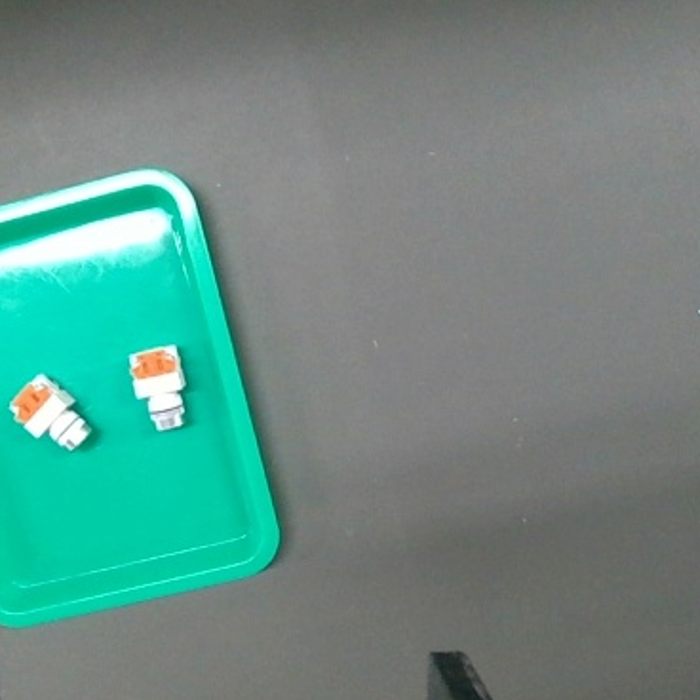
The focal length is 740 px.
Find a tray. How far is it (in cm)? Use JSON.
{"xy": [56, 284], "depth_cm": 59.4}
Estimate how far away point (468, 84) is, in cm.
56.2
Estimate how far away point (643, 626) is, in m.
0.637
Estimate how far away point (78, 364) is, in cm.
60.6
